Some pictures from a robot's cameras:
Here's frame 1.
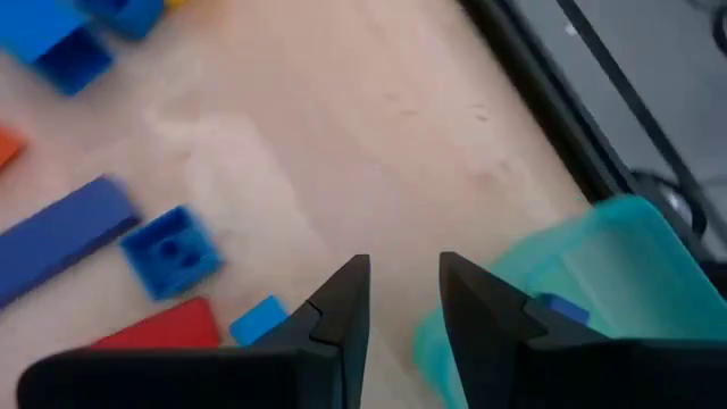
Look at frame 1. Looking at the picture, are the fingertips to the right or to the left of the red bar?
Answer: right
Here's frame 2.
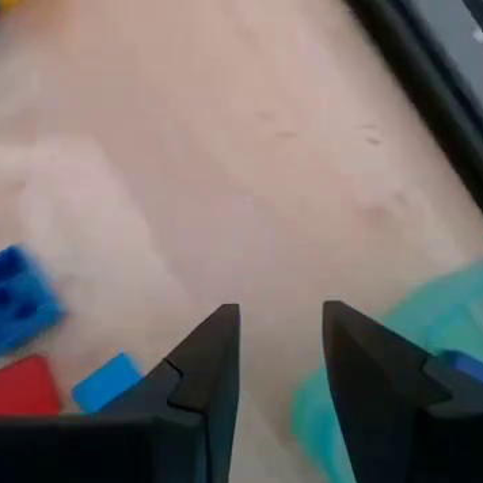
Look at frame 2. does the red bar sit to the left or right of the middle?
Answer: left
